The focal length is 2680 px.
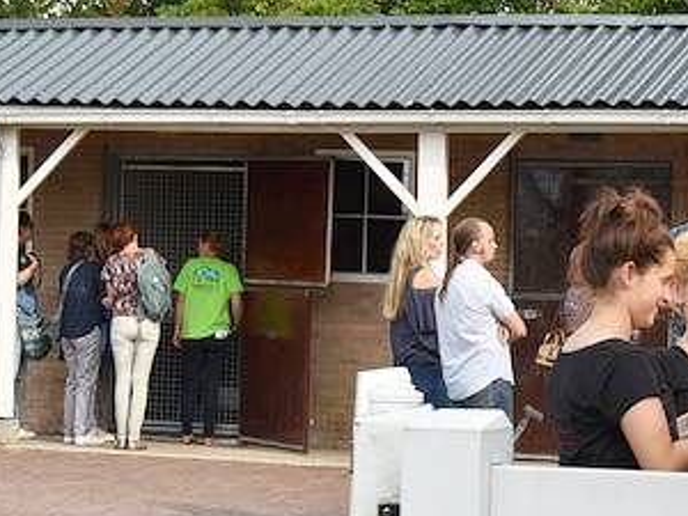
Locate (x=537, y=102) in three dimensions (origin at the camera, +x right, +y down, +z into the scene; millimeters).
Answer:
(1291, -1040, 17950)

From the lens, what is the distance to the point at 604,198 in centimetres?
660

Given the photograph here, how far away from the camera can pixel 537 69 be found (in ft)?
61.5

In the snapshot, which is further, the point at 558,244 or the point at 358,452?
the point at 558,244

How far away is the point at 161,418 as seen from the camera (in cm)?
2135

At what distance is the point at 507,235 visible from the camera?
19.9 metres

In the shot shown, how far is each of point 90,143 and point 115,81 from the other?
1.63m

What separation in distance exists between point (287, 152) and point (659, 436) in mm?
14519

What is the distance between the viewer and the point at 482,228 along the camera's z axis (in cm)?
1339

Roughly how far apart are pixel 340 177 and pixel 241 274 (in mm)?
1073

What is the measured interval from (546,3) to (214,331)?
2059 cm

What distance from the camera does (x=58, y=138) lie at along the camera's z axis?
21.2 metres

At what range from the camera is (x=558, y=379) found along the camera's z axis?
6.23 metres

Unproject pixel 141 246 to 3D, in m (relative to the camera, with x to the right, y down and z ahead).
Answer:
(-1.62, -0.09, 21.28)

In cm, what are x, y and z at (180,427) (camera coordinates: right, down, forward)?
(-129, 134, 2111)

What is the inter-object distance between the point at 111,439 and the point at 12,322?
1.30 metres

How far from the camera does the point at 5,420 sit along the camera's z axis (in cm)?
1985

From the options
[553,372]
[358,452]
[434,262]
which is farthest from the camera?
[434,262]

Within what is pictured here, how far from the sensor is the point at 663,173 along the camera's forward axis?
763 inches

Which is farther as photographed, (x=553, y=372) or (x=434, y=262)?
(x=434, y=262)

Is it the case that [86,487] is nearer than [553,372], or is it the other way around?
[553,372]

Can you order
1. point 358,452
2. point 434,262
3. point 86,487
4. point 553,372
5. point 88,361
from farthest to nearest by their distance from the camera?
point 88,361
point 86,487
point 434,262
point 553,372
point 358,452

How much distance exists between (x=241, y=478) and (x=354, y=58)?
11.5 feet
